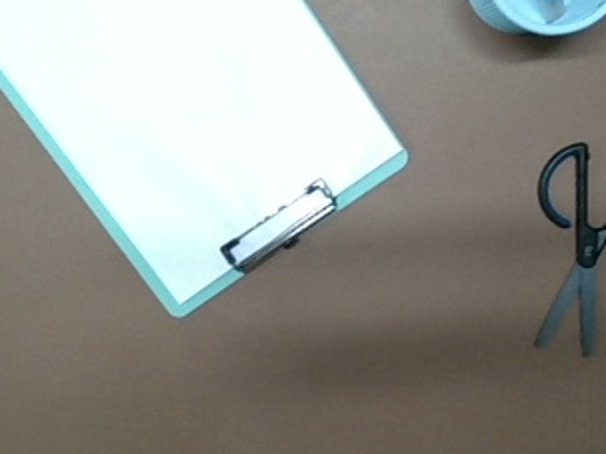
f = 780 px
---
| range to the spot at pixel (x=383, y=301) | 59.6 cm |
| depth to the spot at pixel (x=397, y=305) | 59.5 cm |
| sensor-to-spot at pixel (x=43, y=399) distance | 63.2 cm |
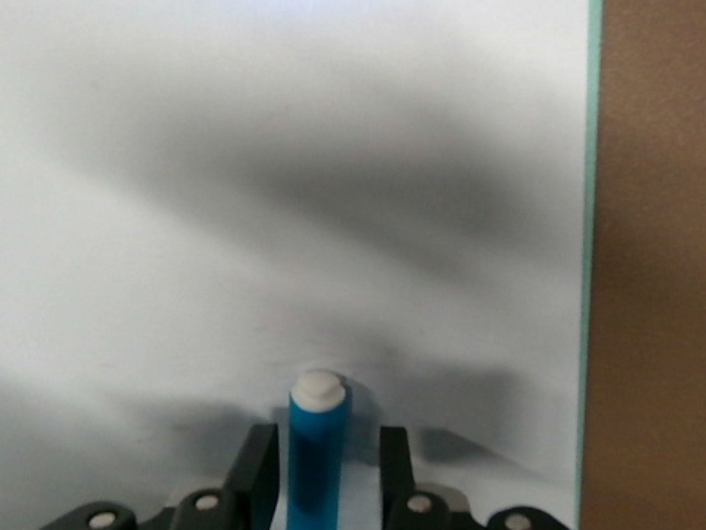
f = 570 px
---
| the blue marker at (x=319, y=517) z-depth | 16.5 cm |
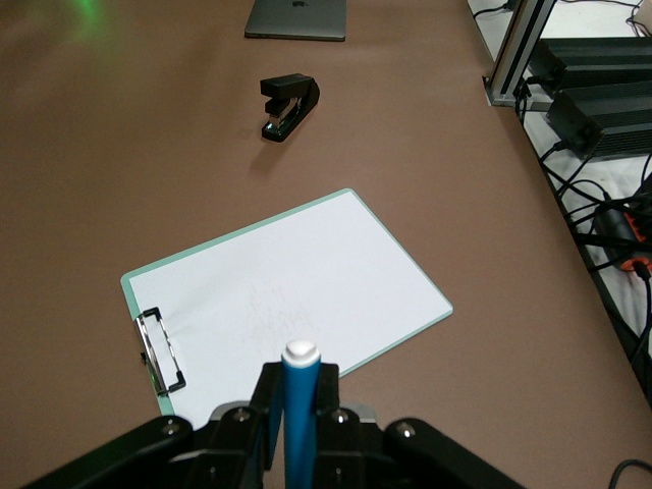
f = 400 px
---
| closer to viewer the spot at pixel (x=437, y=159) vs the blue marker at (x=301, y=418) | The blue marker at (x=301, y=418) |
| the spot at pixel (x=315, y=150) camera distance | 60.0 cm |
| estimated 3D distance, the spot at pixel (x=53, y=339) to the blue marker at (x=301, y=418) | 36.4 cm |
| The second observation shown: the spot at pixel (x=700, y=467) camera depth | 16.7 cm |
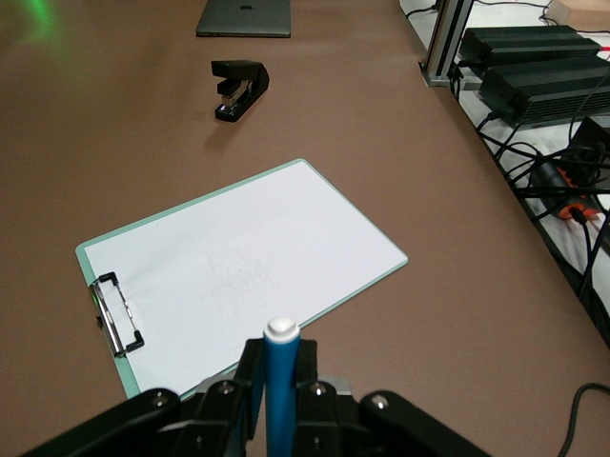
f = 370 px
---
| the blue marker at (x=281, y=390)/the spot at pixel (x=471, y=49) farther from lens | The spot at pixel (x=471, y=49) |
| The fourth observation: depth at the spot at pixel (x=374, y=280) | 40.0 cm |
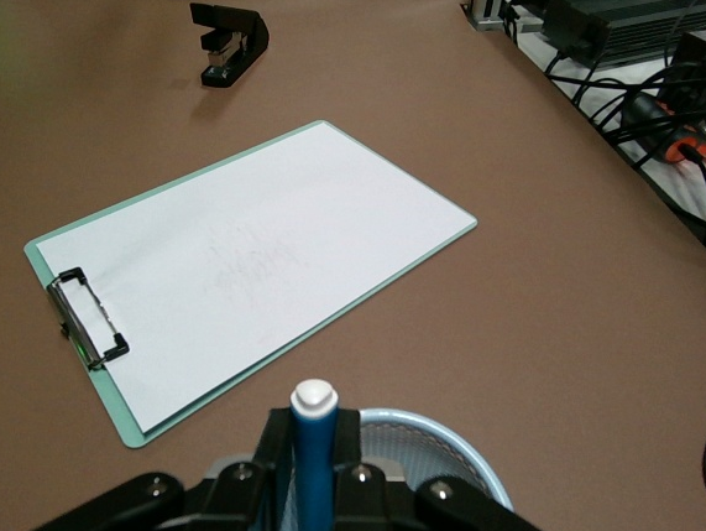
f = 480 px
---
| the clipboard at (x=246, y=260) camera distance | 37.2 cm |
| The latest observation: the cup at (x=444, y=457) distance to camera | 18.5 cm |
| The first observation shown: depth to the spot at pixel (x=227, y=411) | 62.1 cm |
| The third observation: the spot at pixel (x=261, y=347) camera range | 39.8 cm |
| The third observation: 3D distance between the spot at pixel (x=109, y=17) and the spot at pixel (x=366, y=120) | 63.9 cm |
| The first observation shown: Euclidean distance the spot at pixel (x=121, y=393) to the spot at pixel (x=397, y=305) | 23.3 cm |
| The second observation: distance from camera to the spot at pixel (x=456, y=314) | 15.9 cm |
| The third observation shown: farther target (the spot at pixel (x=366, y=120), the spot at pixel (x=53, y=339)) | The spot at pixel (x=366, y=120) |
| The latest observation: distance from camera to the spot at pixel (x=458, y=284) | 36.1 cm |
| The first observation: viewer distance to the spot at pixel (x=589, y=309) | 58.1 cm |
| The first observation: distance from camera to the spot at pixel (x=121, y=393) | 62.6 cm |
